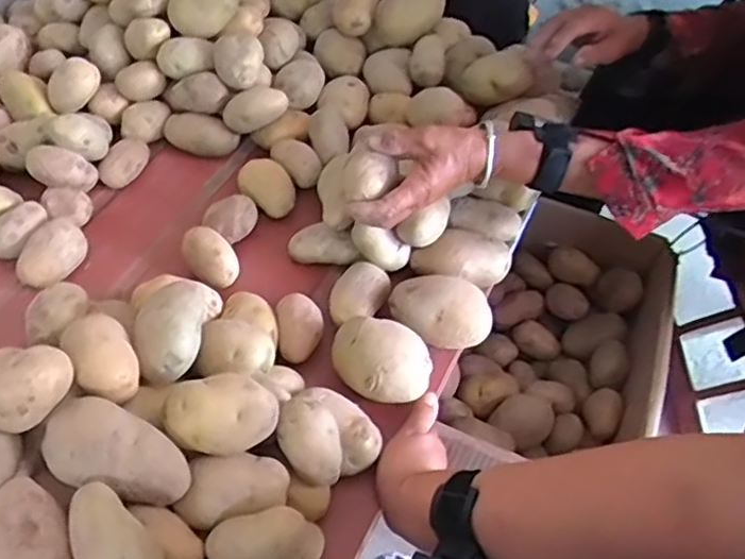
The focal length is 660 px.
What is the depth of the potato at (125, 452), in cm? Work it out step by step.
Edge pixels: (42, 437), (190, 474)
True size ≈ 11.0 cm
Size in the image = √((190 - 42)² + (474 - 437)²) = 153 px
Distance = focal length · true size / size in the image = 660 · 11.0 / 153 = 47.5 cm
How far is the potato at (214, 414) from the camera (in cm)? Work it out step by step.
Edge pixels: (164, 414), (279, 414)
True size ≈ 8.8 cm
Size in the image = 279 - 164 = 115 px
Distance = focal length · true size / size in the image = 660 · 8.8 / 115 = 50.5 cm
